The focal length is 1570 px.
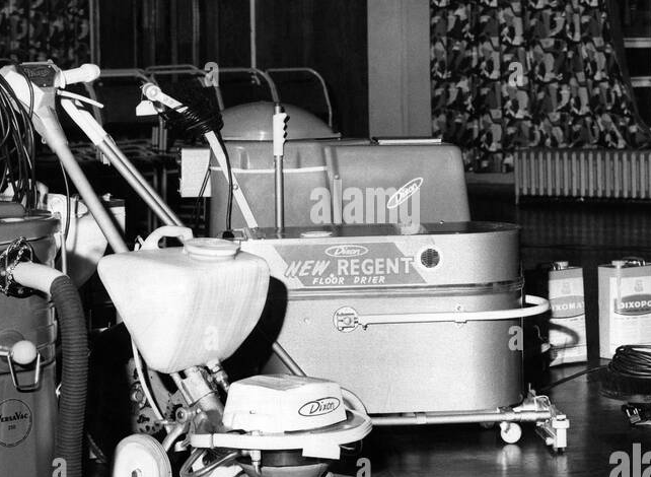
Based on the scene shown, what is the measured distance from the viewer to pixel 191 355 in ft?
10.7

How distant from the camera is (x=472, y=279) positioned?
4.02 m

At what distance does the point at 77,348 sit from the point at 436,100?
9117mm

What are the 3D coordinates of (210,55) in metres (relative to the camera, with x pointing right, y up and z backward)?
(-0.92, 1.47, -12.68)

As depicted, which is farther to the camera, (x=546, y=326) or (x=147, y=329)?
(x=546, y=326)

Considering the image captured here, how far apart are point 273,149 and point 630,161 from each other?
7.05m

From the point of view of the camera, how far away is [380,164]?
15.3 feet

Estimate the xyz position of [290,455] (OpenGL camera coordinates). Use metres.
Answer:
(-0.07, -0.45, -3.23)

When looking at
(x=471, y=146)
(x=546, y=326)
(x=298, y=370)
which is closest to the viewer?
(x=298, y=370)

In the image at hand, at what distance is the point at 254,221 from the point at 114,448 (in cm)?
70

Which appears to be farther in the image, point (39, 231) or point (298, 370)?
point (298, 370)

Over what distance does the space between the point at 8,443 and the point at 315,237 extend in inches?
48.1

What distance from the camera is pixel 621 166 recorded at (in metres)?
11.1

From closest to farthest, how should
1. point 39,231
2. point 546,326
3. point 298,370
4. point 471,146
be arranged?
1. point 39,231
2. point 298,370
3. point 546,326
4. point 471,146

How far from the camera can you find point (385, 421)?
3.95 m

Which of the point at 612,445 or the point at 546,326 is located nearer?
the point at 612,445

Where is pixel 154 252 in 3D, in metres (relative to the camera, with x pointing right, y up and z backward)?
(-0.35, -0.03, -3.20)

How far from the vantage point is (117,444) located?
13.1 feet

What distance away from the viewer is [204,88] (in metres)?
3.95

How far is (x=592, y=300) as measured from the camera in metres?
6.66

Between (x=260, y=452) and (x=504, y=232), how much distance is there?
3.59 ft

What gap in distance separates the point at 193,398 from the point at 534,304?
1.09 metres

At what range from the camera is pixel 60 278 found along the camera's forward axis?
2821 millimetres
